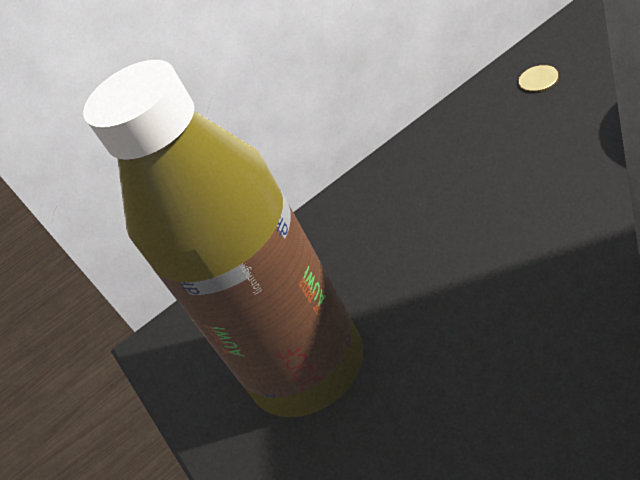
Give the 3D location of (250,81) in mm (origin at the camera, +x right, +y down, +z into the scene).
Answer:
(-61, -139, 735)

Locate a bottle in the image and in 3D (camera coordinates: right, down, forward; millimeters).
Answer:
(225, 243), at (-29, 1, 260)

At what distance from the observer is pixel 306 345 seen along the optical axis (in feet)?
0.990

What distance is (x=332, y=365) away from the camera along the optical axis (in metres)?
0.316

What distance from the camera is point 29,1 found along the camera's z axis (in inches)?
23.81

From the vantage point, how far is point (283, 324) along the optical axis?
0.954ft

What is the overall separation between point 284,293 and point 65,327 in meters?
1.666

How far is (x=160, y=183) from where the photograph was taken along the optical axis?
25.1cm

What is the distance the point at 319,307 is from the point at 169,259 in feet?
0.207

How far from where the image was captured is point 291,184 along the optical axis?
0.814 meters

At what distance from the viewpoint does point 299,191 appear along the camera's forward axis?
0.824 metres

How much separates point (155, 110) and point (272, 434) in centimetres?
14.6

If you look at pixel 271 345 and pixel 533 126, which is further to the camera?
pixel 533 126

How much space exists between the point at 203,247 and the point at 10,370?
1706mm

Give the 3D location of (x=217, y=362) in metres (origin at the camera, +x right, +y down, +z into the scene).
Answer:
(-0.044, 0.053, 0.361)

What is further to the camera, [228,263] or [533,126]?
[533,126]

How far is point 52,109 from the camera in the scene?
25.66 inches

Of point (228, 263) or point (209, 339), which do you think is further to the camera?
point (209, 339)
